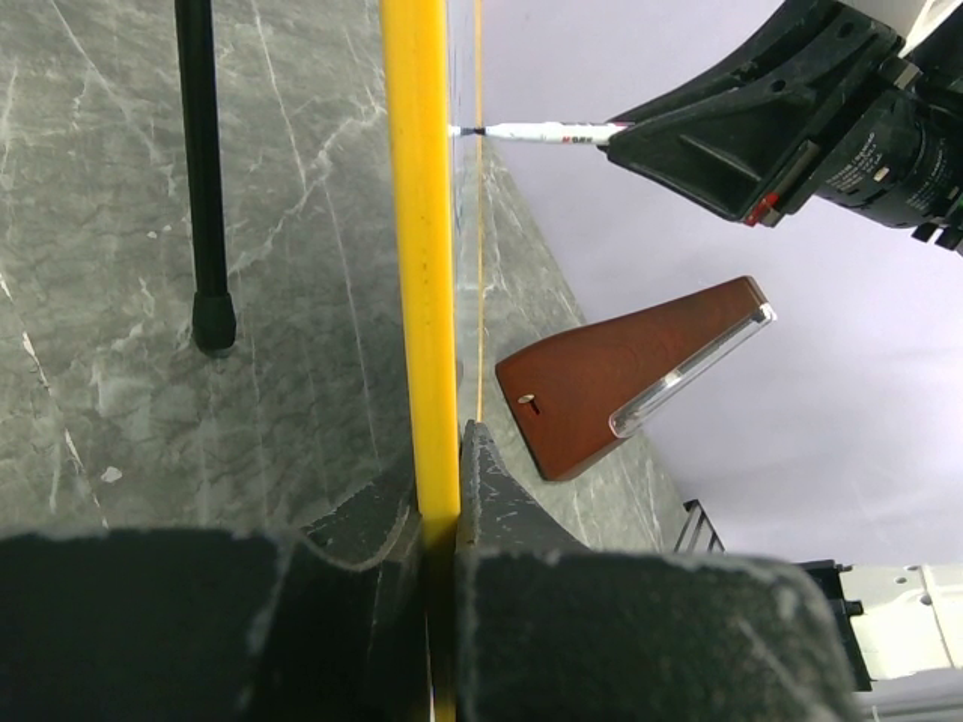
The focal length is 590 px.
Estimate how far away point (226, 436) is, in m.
0.261
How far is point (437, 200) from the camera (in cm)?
6.9
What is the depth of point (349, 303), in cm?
37.3
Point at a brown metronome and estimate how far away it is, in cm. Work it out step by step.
Position in the image: (583, 387)
Endpoints: (519, 427), (768, 303)
Apparent span = sqrt((768 - 519)^2 + (427 - 303)^2) = 278 px
Real span ≈ 20.1 cm
Distance from the camera = focal length * real span / apparent span = 590 * 20.1 / 278 = 42.7 cm
